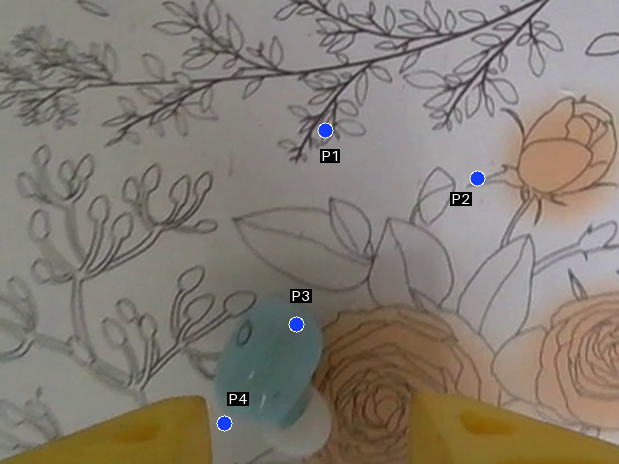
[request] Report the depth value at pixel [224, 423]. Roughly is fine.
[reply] 13 cm
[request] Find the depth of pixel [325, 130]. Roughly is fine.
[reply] 12 cm
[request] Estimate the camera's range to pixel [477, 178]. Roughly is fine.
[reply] 12 cm
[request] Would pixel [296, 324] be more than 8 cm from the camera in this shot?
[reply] Yes
